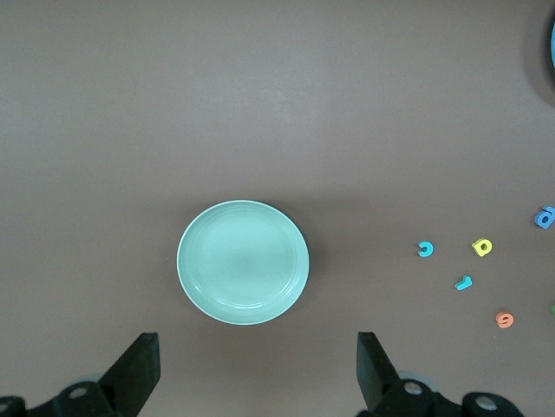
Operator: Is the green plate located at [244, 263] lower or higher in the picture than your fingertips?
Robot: higher
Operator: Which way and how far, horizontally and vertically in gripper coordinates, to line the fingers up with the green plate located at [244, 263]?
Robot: 4.7 centimeters to the left and 4.9 centimeters down
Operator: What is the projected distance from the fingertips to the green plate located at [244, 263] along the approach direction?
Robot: 35.8 centimeters
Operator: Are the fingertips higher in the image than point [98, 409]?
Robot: yes
